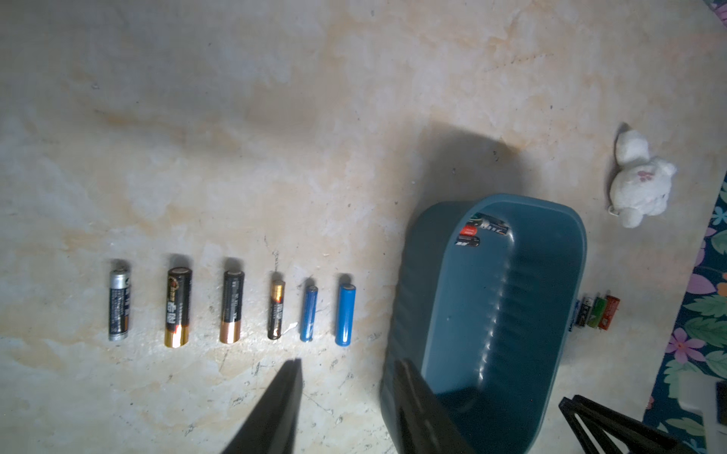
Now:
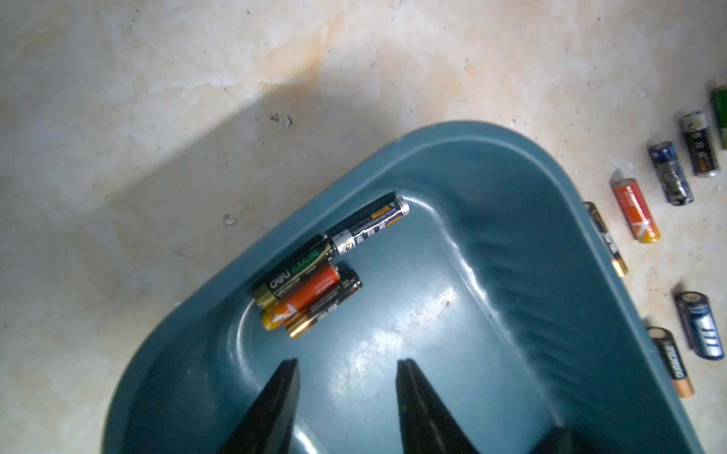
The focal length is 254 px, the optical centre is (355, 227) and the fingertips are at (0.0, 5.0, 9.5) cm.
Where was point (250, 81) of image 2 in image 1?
[499, 131]
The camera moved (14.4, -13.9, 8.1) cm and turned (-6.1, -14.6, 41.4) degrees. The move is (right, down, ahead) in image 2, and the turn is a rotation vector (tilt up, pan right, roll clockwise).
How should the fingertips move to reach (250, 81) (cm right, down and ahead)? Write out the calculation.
In image 1: (499, 131)
Lens distortion: small
Without the rotation = (499, 131) rotated by (6.1, 14.6, -41.4) degrees = (465, -33)
Parallax in x = 465 - 250 = 215 px
Pixels from centre = 465 - 355 = 110 px
Depth = (focal length * move right - pixels from centre * move ahead) / parallax = (254 * 14.4 - 110 * 8.1) / 215 = (3657.6 - 891) / 215 = 2766.6 / 215 = 12.9 cm
Right of the camera ≈ -5.3 cm
Down from the camera ≈ -6.9 cm
Offset = (right, down, depth) - fingertips = (-5.3, -6.9, 12.9) - (0.0, 5.0, 9.5) = (-5.3, -11.9, 3.4) cm
Between the fingers? no
